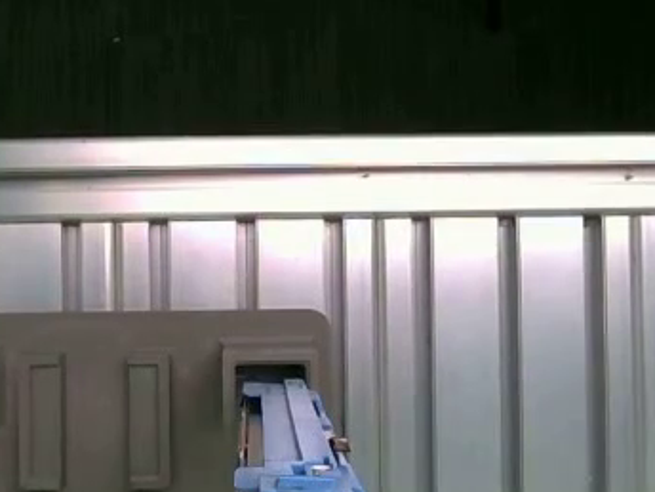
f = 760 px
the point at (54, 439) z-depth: 31.4 centimeters.
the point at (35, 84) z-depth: 111.5 centimeters.
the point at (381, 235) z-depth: 35.0 centimeters.
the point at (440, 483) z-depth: 34.8 centimeters.
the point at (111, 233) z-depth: 33.4 centimeters.
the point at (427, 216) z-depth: 35.3 centimeters.
